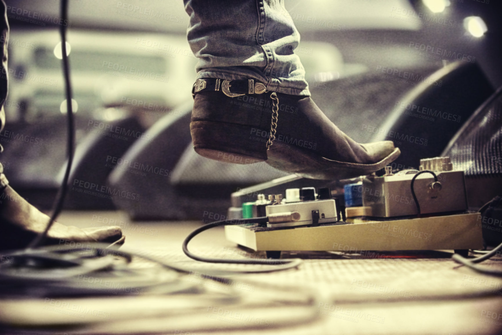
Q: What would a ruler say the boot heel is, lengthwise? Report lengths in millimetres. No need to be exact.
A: 106 millimetres
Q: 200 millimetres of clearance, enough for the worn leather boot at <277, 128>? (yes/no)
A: yes
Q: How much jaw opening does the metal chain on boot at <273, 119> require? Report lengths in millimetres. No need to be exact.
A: 6 millimetres
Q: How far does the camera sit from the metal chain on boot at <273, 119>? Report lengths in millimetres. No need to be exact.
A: 503 millimetres
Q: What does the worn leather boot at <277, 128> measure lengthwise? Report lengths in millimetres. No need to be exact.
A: 297 millimetres
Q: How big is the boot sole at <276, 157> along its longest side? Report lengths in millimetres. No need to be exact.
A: 273 millimetres
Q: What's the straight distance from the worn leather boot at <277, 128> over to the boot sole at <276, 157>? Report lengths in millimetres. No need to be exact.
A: 43 millimetres
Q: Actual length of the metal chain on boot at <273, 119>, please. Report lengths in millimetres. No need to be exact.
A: 80 millimetres
